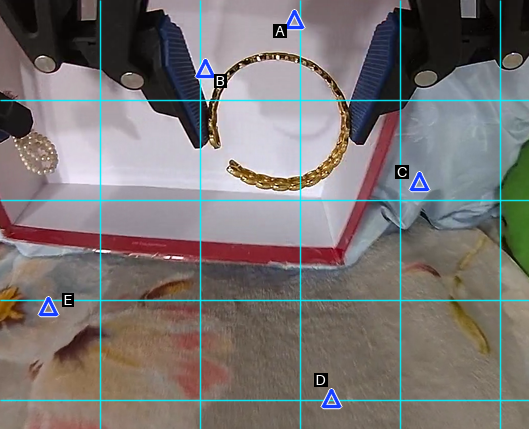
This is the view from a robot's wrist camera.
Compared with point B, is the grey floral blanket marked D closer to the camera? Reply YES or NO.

YES

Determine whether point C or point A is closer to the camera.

point A

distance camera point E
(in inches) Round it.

about 10 inches

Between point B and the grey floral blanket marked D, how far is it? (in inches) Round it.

about 11 inches

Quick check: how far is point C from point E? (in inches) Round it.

about 16 inches

